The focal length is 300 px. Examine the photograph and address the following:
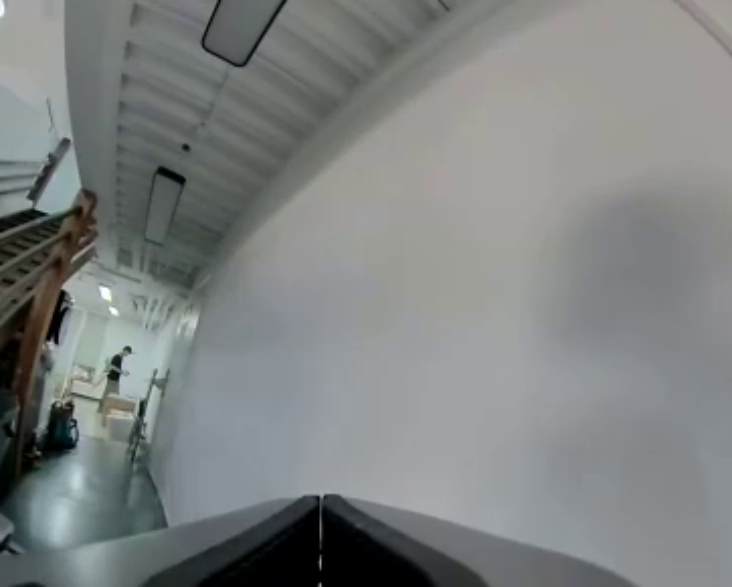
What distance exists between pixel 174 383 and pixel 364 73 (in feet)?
8.661

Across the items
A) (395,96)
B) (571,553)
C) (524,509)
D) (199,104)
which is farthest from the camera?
(199,104)

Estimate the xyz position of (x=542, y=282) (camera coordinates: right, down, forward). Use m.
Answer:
(0.252, -0.022, 0.418)

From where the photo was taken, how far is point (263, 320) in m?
1.166

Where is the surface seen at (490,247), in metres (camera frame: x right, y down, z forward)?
(0.208, -0.079, 0.510)

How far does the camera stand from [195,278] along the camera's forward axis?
11.339ft

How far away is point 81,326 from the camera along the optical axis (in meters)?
3.180

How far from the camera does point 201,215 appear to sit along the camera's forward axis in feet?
8.420

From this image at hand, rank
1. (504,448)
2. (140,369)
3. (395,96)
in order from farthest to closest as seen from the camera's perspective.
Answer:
1. (140,369)
2. (395,96)
3. (504,448)

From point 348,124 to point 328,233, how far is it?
57.3 centimetres

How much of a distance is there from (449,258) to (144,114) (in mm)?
2034

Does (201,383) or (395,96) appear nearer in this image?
(395,96)

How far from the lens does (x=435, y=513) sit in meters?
0.380

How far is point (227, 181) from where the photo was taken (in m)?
2.107

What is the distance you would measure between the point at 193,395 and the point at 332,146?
1642mm

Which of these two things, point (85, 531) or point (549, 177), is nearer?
point (549, 177)

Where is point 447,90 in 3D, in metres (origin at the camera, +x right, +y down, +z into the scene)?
(0.229, -0.554, 0.780)

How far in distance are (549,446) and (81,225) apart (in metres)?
2.927

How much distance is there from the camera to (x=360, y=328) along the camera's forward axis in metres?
0.689

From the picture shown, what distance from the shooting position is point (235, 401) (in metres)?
1.109

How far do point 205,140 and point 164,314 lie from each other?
9.563ft

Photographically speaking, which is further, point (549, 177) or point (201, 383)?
point (201, 383)

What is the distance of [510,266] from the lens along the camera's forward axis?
1.536ft
